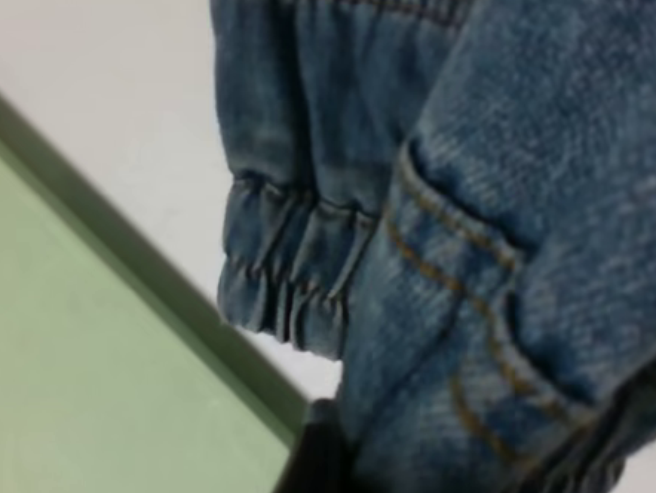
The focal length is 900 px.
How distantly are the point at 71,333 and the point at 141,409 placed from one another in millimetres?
31

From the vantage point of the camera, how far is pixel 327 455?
11.0 centimetres

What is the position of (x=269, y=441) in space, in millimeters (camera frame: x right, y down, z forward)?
(-16, 53, 245)

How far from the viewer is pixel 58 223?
265 mm

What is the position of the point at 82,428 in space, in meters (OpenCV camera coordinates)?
(-0.073, 0.054, 0.268)

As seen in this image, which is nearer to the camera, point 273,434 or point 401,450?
point 401,450

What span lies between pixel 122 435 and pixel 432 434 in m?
0.189

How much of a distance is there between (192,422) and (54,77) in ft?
0.349

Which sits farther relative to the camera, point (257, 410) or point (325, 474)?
point (257, 410)

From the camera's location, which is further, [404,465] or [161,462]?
[161,462]

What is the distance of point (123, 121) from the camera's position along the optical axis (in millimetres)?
253

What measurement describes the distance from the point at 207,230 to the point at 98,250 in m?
0.036

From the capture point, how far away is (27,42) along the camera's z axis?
0.266 meters

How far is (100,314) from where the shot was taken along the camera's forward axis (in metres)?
0.262

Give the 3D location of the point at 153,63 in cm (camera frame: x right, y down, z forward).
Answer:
(-4.7, -5.0, 24.6)

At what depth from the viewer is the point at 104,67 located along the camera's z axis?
0.832 ft

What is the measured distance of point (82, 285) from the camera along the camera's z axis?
10.38 inches

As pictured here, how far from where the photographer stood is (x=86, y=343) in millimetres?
265

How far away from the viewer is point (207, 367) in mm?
252

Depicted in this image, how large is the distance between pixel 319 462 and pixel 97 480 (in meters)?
0.181

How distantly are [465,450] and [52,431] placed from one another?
0.686 feet
